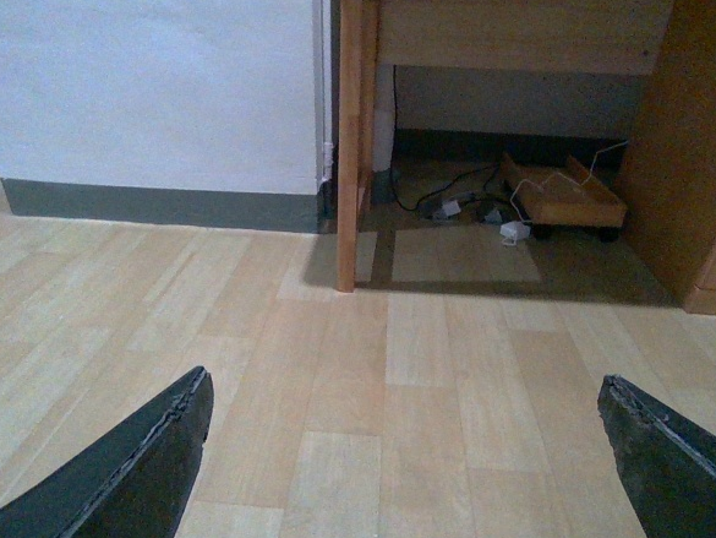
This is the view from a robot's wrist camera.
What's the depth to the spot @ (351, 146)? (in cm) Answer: 88.9
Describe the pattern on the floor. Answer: The floor has a pattern of pale, wood-look rectangular planks with slightly varying shades.
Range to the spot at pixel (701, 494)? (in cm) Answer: 7.3
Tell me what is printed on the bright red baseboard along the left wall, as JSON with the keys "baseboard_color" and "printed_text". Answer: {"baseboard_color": "dark grey, not bright red", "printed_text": null}
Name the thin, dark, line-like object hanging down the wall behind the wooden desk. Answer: It is a black cable.
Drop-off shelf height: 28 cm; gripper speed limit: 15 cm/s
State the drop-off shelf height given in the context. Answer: The drop-off shelf height is 28 cm.
